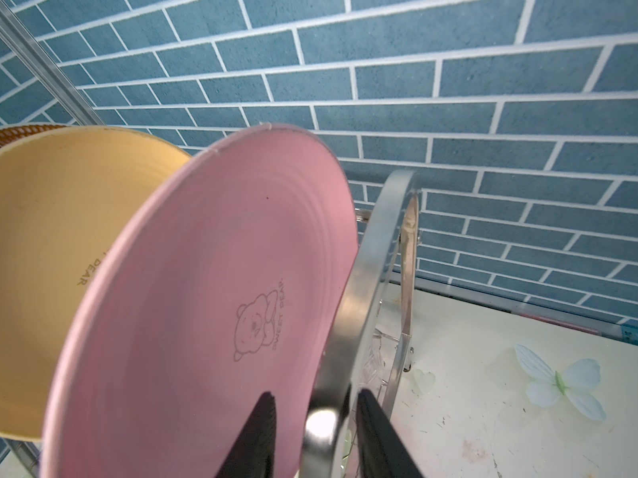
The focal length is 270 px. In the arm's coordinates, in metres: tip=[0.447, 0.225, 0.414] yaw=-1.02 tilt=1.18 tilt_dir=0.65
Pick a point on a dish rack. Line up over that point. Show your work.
Dish rack: at (369, 269)
Spot straight below the gripper: (308, 404)
Offset right in the image: about 0.027 m
Offset up in the image: about 0.038 m
Image right, in the arm's axes = (cos(yaw), sin(yaw)) = (cos(-1.02), sin(-1.02)) = (0.523, -0.852)
Image up, in the arm's axes = (-sin(yaw), cos(yaw)) = (0.852, 0.523)
Move = offset right * image right + offset up * image up = 0.027 * (0.523, -0.852) + 0.038 * (0.852, 0.523) = (0.046, -0.003) m
Target = tip + move = (0.447, 0.225) + (0.046, -0.003) = (0.493, 0.222) m
Length of the move = sqrt(0.046^2 + (-0.003)^2) = 0.046 m
Lined up before moving (within 0.02 m)? 0.046 >= 0.02, so no
